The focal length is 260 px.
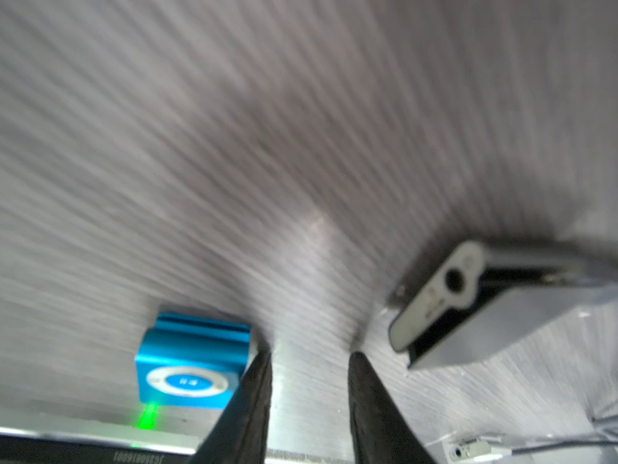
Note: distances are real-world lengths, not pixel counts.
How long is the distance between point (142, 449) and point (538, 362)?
23.0 cm

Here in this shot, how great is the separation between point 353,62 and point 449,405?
0.177 metres

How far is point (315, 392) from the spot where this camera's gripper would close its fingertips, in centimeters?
3.3

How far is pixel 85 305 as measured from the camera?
0.066 metres

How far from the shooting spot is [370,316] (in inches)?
3.06

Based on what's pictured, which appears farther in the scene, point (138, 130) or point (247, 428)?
point (247, 428)

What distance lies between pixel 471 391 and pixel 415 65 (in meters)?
0.153

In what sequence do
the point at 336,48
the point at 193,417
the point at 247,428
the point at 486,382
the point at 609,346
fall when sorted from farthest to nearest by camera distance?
the point at 193,417 > the point at 486,382 > the point at 609,346 > the point at 247,428 > the point at 336,48

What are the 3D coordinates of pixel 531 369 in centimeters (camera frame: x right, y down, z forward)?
(9.7, 5.6, 11.6)

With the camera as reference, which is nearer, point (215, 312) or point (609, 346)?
point (215, 312)

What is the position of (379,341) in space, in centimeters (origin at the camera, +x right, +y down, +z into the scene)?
(2.4, 3.5, 9.0)

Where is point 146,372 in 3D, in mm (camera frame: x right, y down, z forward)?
(-44, 36, 71)

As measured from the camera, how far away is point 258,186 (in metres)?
0.045

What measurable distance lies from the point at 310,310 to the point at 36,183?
0.204ft

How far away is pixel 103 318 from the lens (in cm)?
7.0

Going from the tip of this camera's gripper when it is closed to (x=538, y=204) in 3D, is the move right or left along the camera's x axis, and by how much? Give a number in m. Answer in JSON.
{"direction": "right", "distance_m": 0.047}

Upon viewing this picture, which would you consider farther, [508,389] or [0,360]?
[508,389]

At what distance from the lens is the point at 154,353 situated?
0.067 metres

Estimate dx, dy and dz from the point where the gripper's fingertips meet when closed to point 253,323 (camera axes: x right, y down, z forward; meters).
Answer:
(-0.015, -0.022, -0.020)

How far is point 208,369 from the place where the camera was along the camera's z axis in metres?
0.071

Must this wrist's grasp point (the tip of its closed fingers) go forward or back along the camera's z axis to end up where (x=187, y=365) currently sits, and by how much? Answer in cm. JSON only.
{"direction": "back", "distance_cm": 2.8}

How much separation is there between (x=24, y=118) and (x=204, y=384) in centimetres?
7.1

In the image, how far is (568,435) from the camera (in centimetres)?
23.9

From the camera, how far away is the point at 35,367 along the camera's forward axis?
8.9cm

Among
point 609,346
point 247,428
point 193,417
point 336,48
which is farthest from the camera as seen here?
point 193,417

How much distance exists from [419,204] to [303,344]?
59mm

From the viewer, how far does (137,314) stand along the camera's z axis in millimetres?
70
